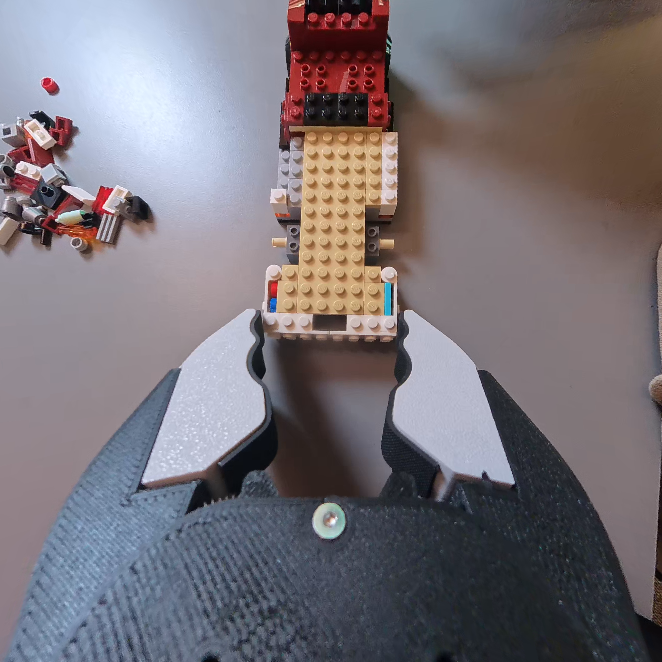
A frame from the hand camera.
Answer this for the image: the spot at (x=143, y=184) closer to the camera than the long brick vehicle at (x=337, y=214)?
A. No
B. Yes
A. No
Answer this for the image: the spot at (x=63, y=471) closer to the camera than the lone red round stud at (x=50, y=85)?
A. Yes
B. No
A. Yes
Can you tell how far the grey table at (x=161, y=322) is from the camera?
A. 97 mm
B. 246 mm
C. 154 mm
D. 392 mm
C. 154 mm
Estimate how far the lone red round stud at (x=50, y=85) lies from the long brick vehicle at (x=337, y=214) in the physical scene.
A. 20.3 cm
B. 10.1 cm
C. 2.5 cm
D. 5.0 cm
A. 20.3 cm
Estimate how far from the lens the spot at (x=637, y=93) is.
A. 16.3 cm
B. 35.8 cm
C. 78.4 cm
A. 16.3 cm
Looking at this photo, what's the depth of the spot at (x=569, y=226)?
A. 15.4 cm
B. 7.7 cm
A. 15.4 cm
